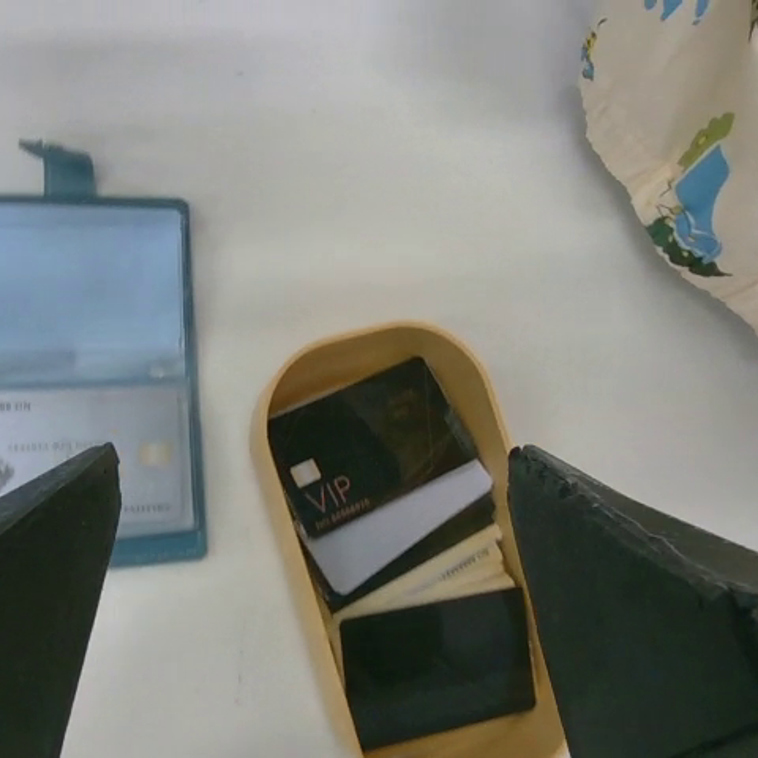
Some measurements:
distance from camera to the pale VIP credit card seen at <22, 430> ... 266mm
gripper lateral delta to the pale VIP credit card seen at <22, 430> ... Left 114mm
the dark card seen at <365, 442> forward offset from the jaw tips along the gripper's pointing direction ... 83mm
fingertips to the card holder seen at <63, 261> ... 183mm
required lateral move for the dark card seen at <365, 442> ... Right
